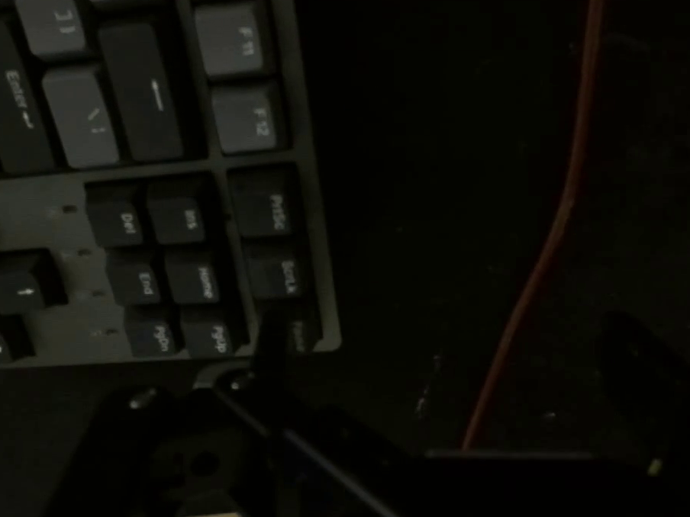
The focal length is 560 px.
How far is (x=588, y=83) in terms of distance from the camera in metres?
0.154

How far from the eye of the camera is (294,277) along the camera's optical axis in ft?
0.482

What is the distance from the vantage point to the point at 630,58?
158 millimetres

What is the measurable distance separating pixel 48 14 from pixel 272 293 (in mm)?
84

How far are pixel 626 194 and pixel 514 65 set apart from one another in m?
0.055

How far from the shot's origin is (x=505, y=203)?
0.176 metres

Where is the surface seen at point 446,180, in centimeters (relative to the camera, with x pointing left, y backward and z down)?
(-3.1, -17.3, -2.4)

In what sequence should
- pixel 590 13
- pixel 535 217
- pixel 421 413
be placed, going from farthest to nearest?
pixel 421 413 → pixel 535 217 → pixel 590 13

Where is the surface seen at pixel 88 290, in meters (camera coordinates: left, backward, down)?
(0.077, -0.170, 0.010)

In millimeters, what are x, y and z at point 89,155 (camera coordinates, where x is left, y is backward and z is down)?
(64, -141, -26)

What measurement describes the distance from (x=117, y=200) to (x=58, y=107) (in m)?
0.026

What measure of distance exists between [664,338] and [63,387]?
0.222 meters

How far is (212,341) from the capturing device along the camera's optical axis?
0.160 m

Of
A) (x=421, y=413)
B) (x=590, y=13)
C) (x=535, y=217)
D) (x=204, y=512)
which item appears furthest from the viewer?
(x=204, y=512)

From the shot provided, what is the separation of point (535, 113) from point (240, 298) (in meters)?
0.102

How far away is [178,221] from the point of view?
14.5cm

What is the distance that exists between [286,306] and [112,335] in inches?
2.49

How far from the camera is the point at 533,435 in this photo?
0.712 ft

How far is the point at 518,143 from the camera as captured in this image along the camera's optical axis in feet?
0.551

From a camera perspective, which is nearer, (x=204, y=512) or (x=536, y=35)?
(x=536, y=35)

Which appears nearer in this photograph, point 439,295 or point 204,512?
point 439,295

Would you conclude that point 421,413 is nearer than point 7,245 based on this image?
No

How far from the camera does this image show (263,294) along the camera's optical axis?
0.151 meters
